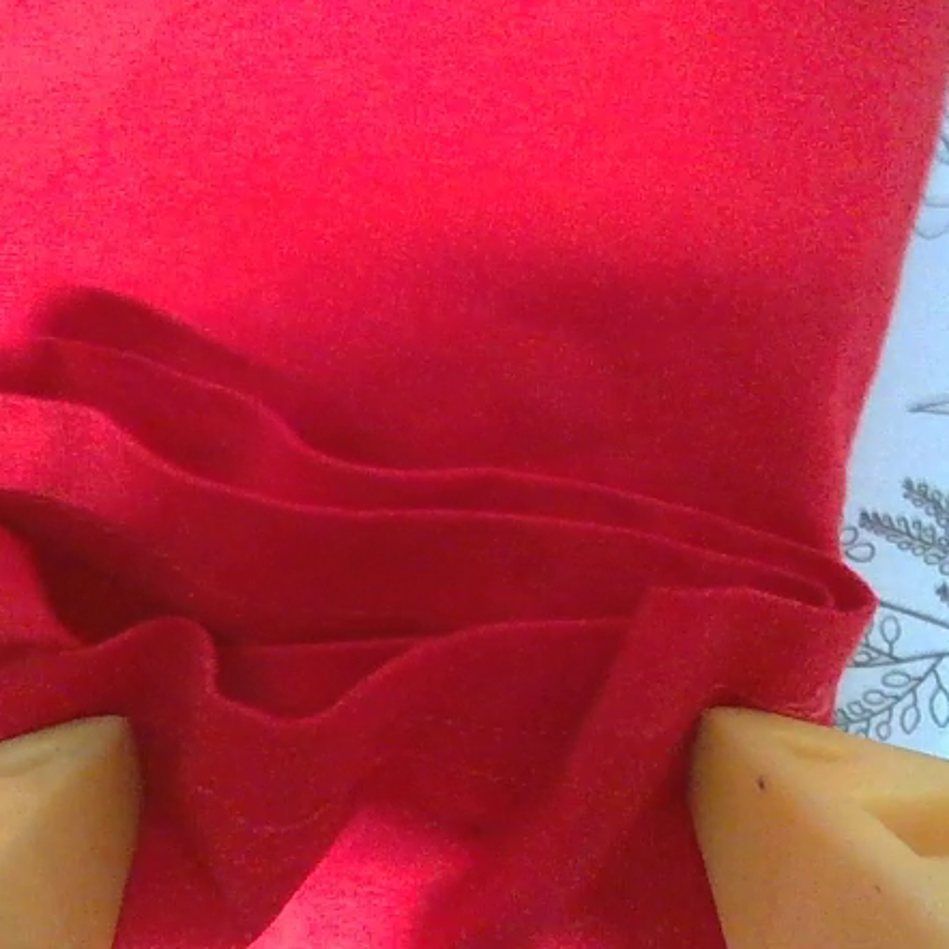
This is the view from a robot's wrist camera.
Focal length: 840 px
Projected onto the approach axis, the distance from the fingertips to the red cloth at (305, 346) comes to 23 mm.
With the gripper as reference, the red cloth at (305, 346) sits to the left.
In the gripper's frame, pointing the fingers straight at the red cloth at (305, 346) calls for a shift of 13 mm to the left and 40 mm up.
